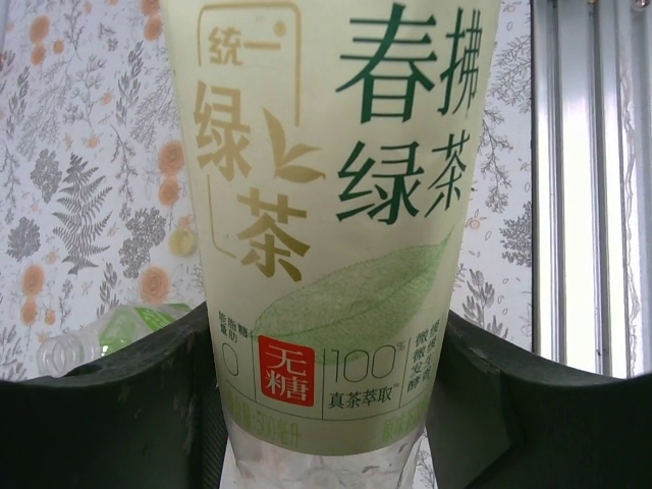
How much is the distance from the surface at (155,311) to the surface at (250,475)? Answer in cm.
26.7 cm
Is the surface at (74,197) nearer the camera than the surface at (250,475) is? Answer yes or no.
No
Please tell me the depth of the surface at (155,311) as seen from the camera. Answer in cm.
34.3 cm
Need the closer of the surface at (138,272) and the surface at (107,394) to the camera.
The surface at (107,394)
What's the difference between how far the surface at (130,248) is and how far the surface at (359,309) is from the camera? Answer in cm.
38.6 cm
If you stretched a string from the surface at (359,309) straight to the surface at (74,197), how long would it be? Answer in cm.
53.8 cm
